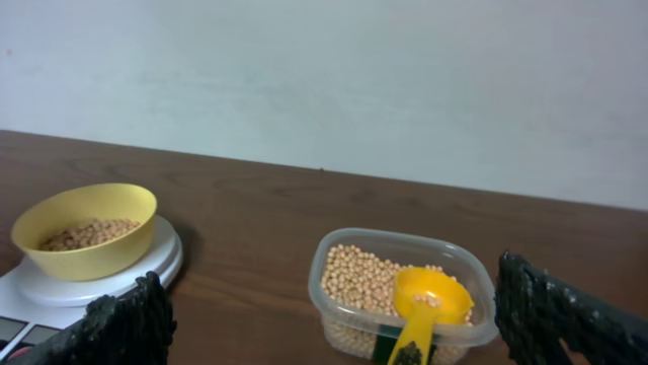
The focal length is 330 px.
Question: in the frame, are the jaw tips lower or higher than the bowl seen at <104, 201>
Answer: lower

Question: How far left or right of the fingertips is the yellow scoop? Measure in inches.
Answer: 4.4 right

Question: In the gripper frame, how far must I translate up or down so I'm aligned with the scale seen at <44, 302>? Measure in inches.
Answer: 5.7 down

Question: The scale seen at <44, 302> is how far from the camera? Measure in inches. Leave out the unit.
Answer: 11.2

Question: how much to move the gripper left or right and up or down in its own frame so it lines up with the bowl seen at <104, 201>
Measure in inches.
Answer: 9.6 left, 4.0 down

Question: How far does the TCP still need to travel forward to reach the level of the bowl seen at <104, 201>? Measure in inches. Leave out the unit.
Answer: 9.8

